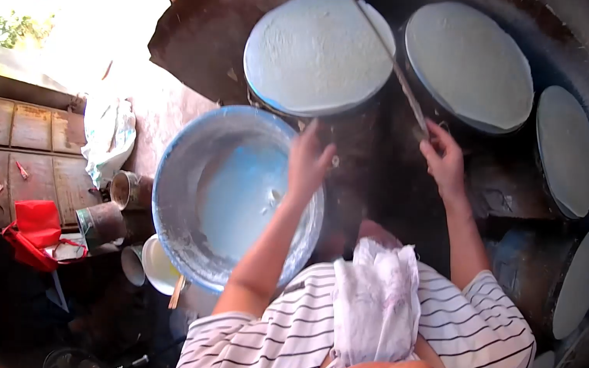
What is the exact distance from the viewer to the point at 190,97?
163.0 cm

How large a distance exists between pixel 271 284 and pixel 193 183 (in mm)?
575

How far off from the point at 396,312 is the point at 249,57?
1.987ft

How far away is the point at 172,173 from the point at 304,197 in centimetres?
53.8

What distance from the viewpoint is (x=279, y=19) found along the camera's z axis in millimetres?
524

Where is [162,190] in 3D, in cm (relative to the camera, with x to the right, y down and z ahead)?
(-43.9, 2.4, 70.5)

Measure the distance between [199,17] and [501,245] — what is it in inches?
59.66

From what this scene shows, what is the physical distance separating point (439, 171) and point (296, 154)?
249 mm

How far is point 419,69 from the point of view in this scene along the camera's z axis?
42.4 centimetres

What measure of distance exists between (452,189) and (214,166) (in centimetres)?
76.2

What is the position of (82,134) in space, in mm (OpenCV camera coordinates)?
(-1932, -450, 1489)

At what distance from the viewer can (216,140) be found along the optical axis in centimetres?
76.1

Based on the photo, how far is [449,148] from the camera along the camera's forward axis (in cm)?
33.7

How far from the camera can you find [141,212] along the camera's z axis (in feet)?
5.247

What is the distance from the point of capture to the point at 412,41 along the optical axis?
16.90 inches

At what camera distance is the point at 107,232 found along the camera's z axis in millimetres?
1196

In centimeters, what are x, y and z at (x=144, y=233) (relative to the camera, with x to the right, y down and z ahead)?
(-111.5, 37.1, 149.0)

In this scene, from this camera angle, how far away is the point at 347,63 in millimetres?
469
